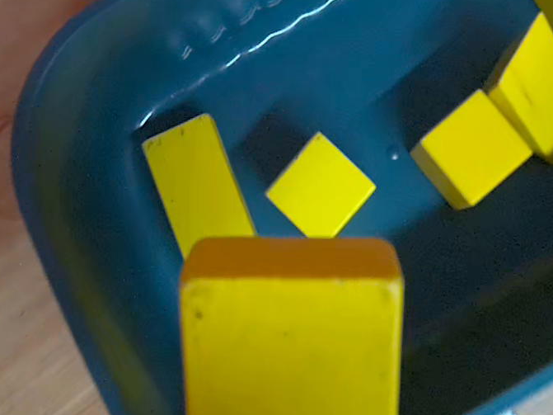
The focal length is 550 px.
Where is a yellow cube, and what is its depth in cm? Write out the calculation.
Position in the image: (323, 187)
Endpoints: (291, 221), (349, 159)
Apparent span = sqrt((349 - 291)^2 + (221 - 159)^2) = 85 px
Physical span ≈ 3.0 cm
Depth = focal length * physical span / apparent span = 550 * 3.0 / 85 = 19.4 cm
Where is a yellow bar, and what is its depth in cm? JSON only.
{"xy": [291, 307], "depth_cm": 7.1}
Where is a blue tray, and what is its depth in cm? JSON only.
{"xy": [340, 11], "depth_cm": 23.9}
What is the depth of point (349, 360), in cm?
7.3
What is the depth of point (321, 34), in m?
0.238
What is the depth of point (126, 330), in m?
0.191
